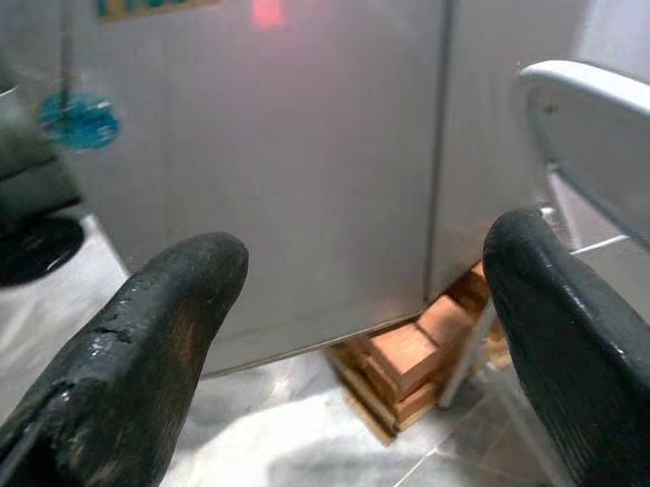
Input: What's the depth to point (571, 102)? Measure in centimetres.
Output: 32.3 centimetres from the camera.
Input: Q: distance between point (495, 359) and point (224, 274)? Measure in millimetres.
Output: It comes to 965 millimetres.
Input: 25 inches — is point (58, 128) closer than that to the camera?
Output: Yes
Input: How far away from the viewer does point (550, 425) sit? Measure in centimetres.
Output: Close to 7.4 centimetres.
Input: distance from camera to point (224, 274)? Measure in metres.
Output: Close to 0.091 metres.
